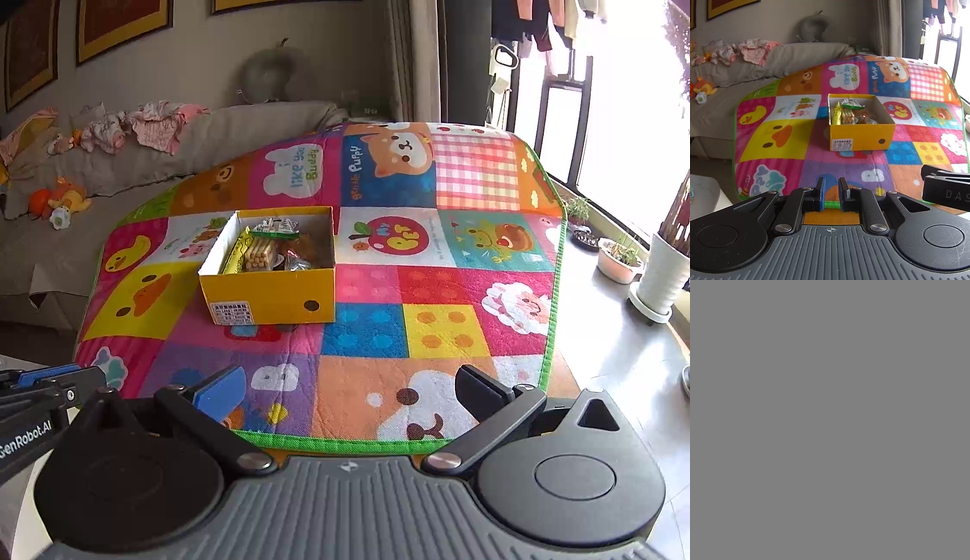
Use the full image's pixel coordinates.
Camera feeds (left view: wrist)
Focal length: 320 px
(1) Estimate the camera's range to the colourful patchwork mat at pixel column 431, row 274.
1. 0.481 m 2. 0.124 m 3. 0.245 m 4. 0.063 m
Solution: 1
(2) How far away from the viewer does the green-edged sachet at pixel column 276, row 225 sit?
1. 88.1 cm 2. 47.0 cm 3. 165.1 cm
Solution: 2
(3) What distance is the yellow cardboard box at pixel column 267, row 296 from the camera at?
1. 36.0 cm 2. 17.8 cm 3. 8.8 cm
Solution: 1
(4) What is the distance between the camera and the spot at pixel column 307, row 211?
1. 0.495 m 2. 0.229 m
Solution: 1
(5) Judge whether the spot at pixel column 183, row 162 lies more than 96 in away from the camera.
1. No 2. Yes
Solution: 1
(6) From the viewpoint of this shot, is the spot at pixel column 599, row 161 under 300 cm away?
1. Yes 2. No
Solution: 1
